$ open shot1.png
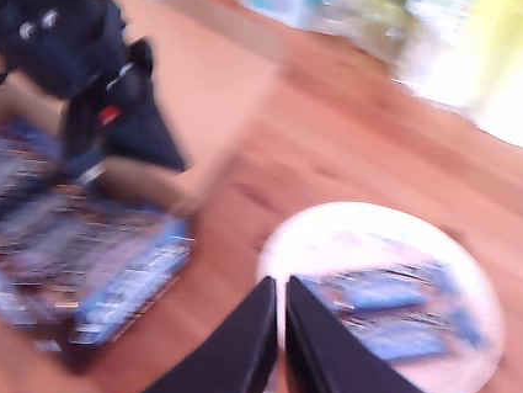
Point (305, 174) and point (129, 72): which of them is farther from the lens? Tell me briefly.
That would be point (305, 174).
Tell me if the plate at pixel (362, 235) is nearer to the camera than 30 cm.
no
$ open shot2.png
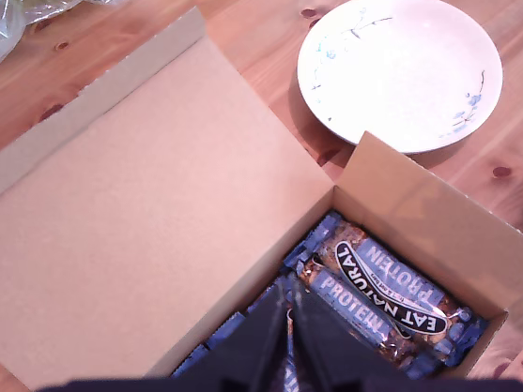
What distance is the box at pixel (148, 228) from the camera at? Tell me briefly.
Somewhere near 27.3 cm.
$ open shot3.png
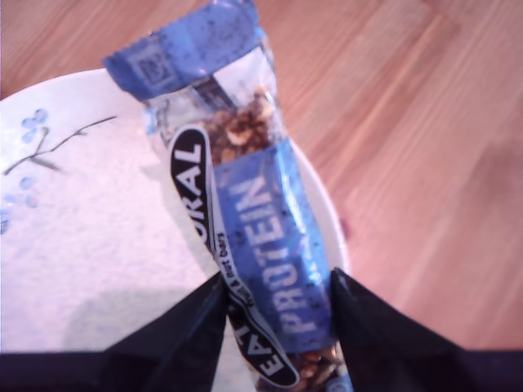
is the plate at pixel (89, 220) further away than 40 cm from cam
no
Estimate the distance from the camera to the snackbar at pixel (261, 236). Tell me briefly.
Looks like 10.8 cm.
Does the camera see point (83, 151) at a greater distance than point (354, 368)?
yes
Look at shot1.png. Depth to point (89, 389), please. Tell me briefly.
Around 42.9 cm.
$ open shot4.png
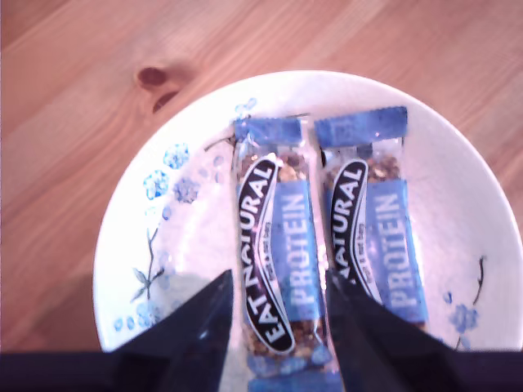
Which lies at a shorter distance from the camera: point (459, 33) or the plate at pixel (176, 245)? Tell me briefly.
The plate at pixel (176, 245), by the look of it.
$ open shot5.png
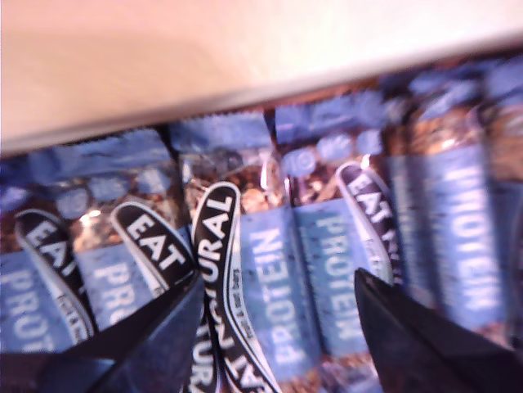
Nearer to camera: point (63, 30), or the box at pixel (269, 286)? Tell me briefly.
Point (63, 30), I think.
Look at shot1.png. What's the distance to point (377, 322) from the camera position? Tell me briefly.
Approximately 46.0 cm.
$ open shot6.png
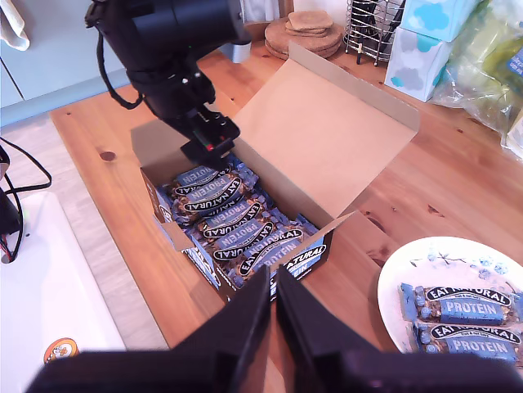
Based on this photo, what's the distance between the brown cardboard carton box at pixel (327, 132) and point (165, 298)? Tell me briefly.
29.2 cm
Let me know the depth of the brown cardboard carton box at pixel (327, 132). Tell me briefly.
The depth is 47.3 cm.
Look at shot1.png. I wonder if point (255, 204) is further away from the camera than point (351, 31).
no
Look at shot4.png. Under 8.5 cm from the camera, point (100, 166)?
no
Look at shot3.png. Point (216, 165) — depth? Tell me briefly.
That's 10.6 cm.
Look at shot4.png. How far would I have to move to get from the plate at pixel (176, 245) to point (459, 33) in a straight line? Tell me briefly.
Close to 21.3 cm.
